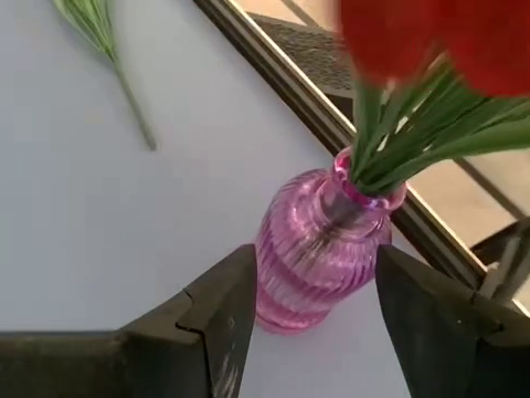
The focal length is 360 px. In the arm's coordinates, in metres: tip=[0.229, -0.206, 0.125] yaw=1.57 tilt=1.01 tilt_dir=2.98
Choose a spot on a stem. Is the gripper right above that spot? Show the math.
Stem: pixel (148, 134)
Going straight down, the gripper lands at: (247, 354)
Gap right in the picture ≈ -0.088 m
Gap up in the picture ≈ 0.148 m
Picture right, in the arm's axes = (cos(yaw), sin(yaw)) = (cos(1.57), sin(1.57)) = (0.001, 1.000)
Picture up, in the arm's axes = (-sin(yaw), cos(yaw)) = (-1.000, 0.001)
Move = gap right · picture right + gap up · picture up = -0.088 · (0.001, 1.000) + 0.148 · (-1.000, 0.001) = (-0.148, -0.088) m
Goal = tip + move = (0.229, -0.206) + (-0.148, -0.088) = (0.081, -0.294) m
Length of the move = √((-0.148)² + (-0.088)²) = 0.172 m
Lined up (within 0.02 m)? 0.172 ≥ 0.02, so no
